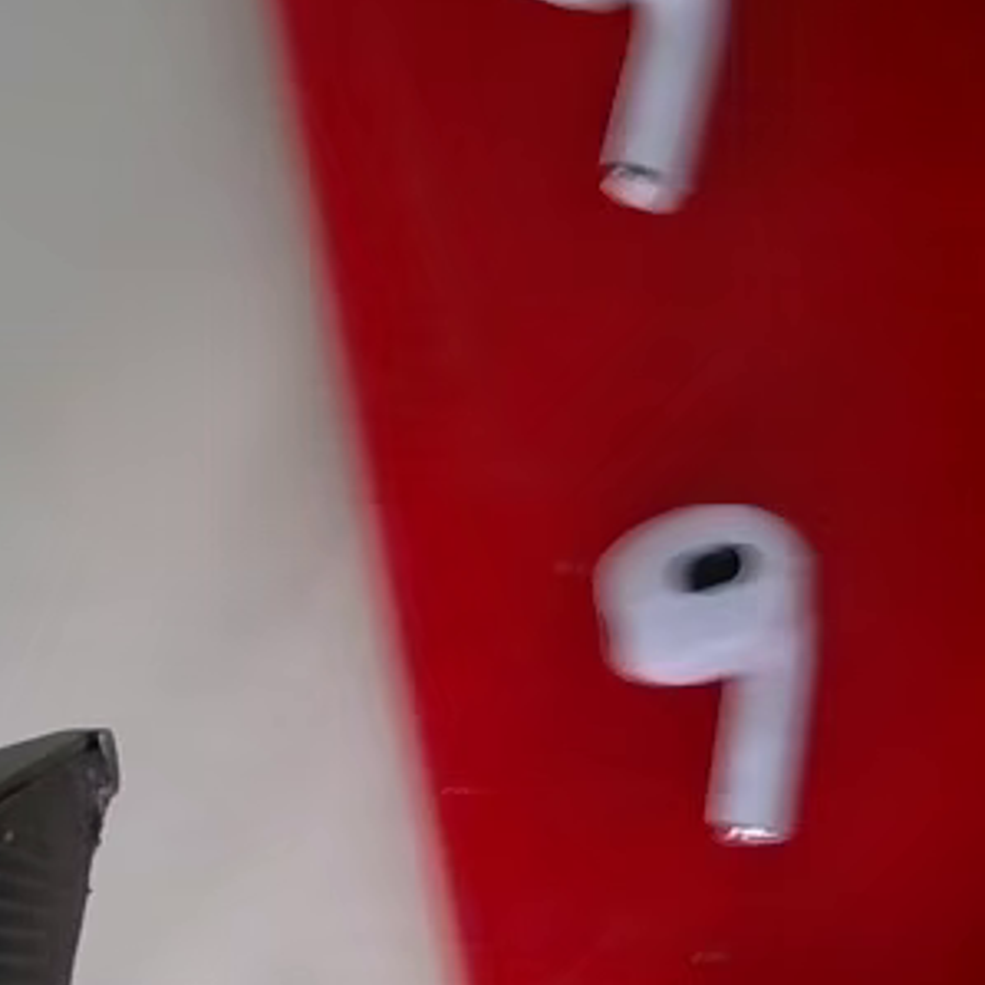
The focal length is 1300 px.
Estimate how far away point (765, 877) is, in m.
0.15
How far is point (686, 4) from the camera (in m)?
0.14
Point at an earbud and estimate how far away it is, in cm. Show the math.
Pixel: (716, 660)
Edge pixels: (617, 673), (812, 673)
Span in the image = 812 - 617 = 195 px
Real span ≈ 2.3 cm
Distance from the camera = focal length · real span / span in the image = 1300 · 2.3 / 195 = 15.3 cm
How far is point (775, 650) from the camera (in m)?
0.15
